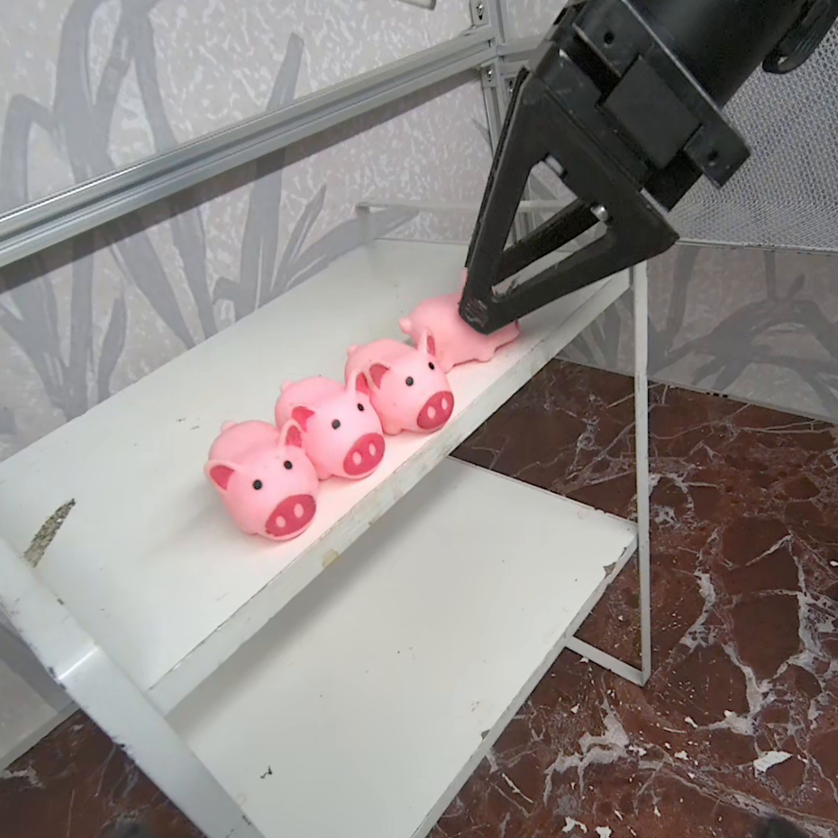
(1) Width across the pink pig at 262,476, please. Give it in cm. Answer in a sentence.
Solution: I'd put it at 3.4 centimetres.
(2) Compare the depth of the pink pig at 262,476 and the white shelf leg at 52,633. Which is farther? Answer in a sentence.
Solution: I'd go with the pink pig.
